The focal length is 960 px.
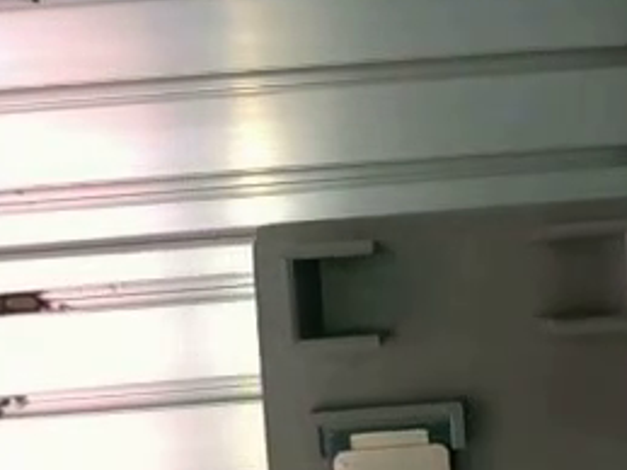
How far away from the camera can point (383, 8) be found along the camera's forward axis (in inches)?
14.67

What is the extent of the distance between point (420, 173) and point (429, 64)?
43 mm

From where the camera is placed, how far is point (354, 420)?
1.162ft

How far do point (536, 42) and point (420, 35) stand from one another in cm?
4.6

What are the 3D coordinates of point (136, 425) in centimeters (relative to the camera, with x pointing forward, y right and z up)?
(38.0, -6.7, -7.3)

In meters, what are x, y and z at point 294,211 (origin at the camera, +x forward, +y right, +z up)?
(0.375, -0.007, 0.009)

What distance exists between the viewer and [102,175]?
1.256 feet

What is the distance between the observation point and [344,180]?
374 millimetres

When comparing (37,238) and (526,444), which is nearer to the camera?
(526,444)

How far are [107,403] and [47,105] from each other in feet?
0.387

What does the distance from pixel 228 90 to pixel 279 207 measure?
4.9 cm

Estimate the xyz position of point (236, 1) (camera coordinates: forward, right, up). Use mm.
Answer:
(378, -30, 91)

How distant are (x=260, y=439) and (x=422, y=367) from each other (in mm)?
69

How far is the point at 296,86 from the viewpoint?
376 millimetres

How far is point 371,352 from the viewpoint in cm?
36.5

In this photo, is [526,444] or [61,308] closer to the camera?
[526,444]

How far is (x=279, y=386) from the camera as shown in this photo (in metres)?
0.369

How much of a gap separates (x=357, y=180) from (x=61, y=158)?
0.376 feet

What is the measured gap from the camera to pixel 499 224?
1.186 ft

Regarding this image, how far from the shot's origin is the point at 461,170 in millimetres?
370
